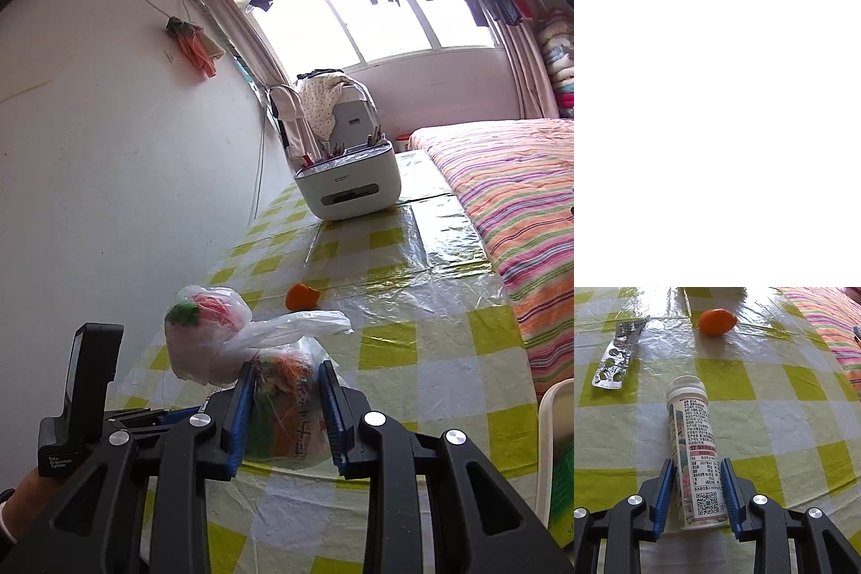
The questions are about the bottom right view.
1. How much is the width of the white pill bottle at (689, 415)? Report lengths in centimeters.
2.8 centimeters
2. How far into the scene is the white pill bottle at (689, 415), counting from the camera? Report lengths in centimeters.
12.5 centimeters
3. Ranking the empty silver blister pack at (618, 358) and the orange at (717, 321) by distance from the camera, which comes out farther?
The orange
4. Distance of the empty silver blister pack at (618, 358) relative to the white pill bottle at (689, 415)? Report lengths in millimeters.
104 millimeters
